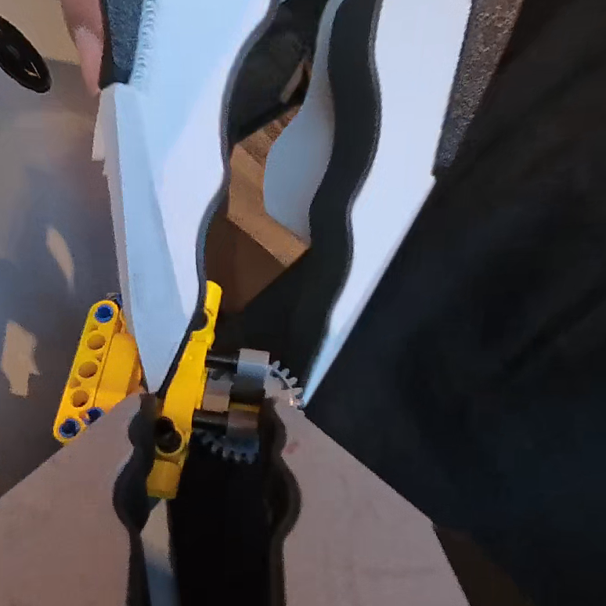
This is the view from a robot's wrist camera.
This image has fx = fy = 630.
Prompt: What's the distance from my viewpoint to point column 447, row 283? Use a full sentence.
Response: Looking through the camera, point column 447, row 283 is about 20.9 cm away.

Prompt: i need the depth for point column 591, row 348
Tell me briefly.
Response: Point column 591, row 348 sits 17.8 cm from the camera.

Prompt: Tell which is farther away: point column 195, row 61 or point column 22, row 332. Use a full sentence.
Response: Comparing point column 22, row 332 and point column 195, row 61, the more distant object is point column 22, row 332.

Prompt: What's the range from the camera to point column 9, row 407? Use a full sentence.
Response: From the lens, point column 9, row 407 is about 16.9 cm away.

Prompt: How far into the scene is point column 582, row 349, counting from the camera? Use a full sentence.
Response: Seen from the camera, point column 582, row 349 lies at a depth of 17.9 cm.

Prompt: In this image, is point column 569, row 564 over 7 cm away from the camera? Write 1 for yes and 0 for no.
Response: 1

Prompt: So how far is point column 195, row 61 from point column 22, row 332? Use a full sentence.
Response: The real-world distance between point column 195, row 61 and point column 22, row 332 is approximately 10.2 cm.

